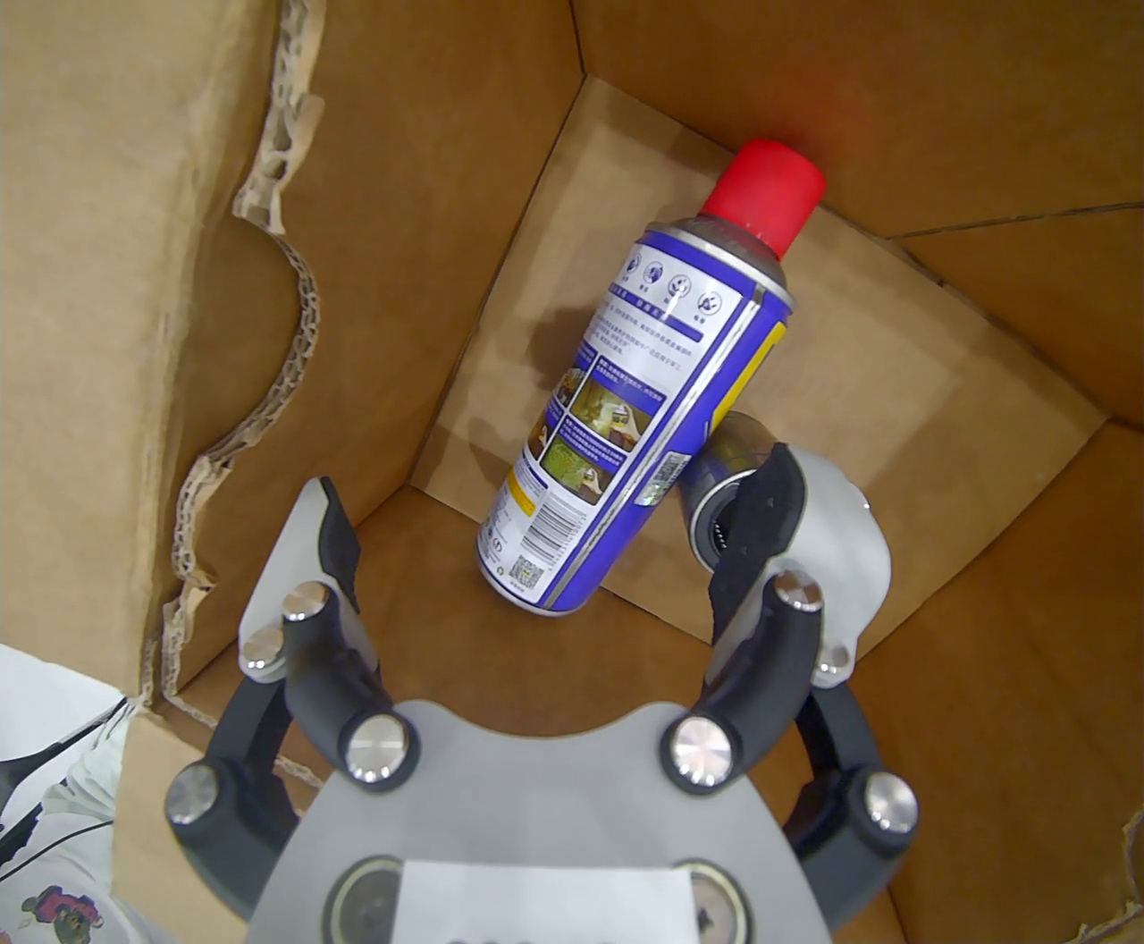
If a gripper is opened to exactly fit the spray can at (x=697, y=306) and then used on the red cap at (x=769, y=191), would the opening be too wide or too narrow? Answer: Too wide.
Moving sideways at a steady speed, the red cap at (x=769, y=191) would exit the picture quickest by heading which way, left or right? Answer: Right.
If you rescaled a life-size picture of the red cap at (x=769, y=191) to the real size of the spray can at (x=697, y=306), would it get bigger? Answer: Yes.
